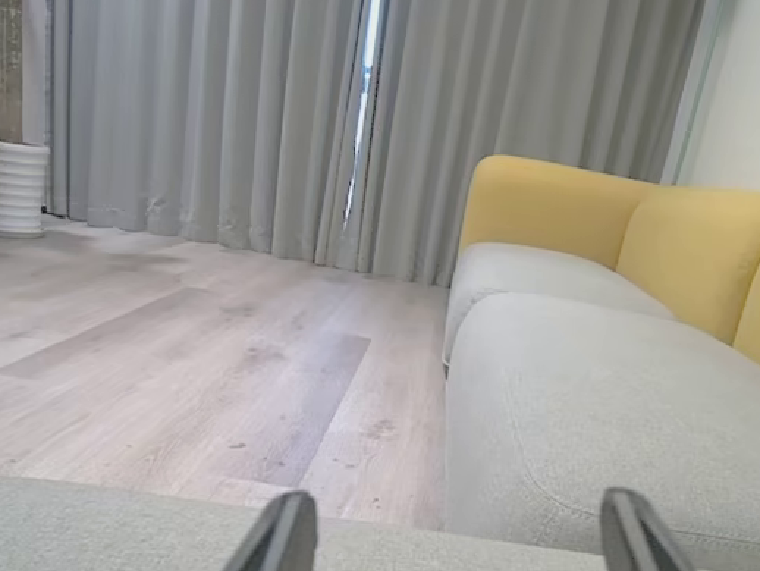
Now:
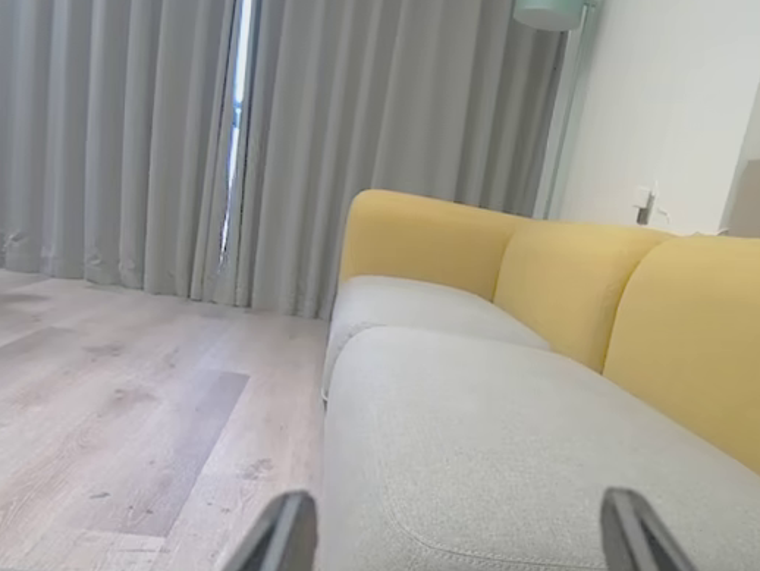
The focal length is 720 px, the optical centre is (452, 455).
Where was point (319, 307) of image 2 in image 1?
[438, 273]
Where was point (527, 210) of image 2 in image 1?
[655, 176]
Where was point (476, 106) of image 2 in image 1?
[605, 68]
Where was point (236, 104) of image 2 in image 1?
[366, 70]
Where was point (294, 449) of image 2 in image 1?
[413, 412]
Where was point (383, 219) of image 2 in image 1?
[506, 185]
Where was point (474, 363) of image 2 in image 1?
[603, 330]
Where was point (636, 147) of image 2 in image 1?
out of view
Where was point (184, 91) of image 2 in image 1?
[315, 58]
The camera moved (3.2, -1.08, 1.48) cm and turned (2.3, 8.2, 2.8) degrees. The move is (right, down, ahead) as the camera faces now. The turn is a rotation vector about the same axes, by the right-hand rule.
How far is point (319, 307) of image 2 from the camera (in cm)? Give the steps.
Same point in image 1: (438, 273)
Lens distortion: small
Corrected for the turn = (438, 273) rotated by (-2.3, -8.2, -2.8) degrees = (326, 305)
Disparity in x = 326 - 319 = 7 px, too small to triangulate
Estimated depth ≈ 356.6 cm
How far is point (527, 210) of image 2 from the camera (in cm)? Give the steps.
Same point in image 1: (655, 176)
Lens distortion: small
Corrected for the turn = (655, 176) rotated by (-2.3, -8.2, -2.8) degrees = (533, 209)
Disparity in x = 533 - 527 = 6 px, too small to triangulate
Estimated depth ≈ 361.8 cm
